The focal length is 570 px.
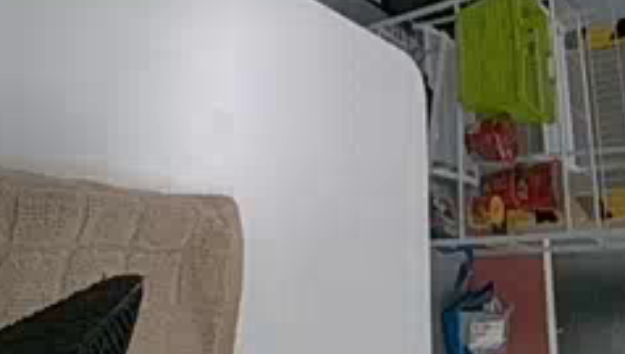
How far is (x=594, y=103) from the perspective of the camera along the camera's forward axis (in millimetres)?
1913

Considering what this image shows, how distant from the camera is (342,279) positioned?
0.411 metres

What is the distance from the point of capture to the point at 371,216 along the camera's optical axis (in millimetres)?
444

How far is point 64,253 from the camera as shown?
10.57 inches

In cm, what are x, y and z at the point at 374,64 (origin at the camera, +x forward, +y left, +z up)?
(47.0, -5.3, 9.5)

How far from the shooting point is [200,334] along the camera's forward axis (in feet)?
1.044

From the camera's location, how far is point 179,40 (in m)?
0.327

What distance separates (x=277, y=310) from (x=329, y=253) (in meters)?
0.061

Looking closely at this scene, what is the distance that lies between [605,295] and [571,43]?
7.323 ft

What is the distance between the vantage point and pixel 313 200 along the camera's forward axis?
0.397 meters

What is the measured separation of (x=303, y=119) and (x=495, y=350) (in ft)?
6.251

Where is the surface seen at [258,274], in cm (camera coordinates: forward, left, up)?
(35.4, 3.1, -5.8)

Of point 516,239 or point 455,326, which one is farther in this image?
point 455,326

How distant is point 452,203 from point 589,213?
43.2cm

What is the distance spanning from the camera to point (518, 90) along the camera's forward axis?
4.538ft

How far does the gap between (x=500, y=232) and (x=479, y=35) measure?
53.1 centimetres

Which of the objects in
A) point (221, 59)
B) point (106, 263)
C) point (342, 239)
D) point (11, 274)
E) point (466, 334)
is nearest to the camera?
point (11, 274)

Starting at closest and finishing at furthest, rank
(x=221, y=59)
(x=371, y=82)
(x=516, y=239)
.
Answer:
(x=221, y=59) → (x=371, y=82) → (x=516, y=239)

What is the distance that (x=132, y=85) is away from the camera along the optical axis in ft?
0.993

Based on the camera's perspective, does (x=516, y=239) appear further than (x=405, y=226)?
Yes

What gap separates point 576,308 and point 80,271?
11.210 ft

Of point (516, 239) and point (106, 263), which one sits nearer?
point (106, 263)

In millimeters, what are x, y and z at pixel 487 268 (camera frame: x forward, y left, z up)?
(2382, -743, -388)
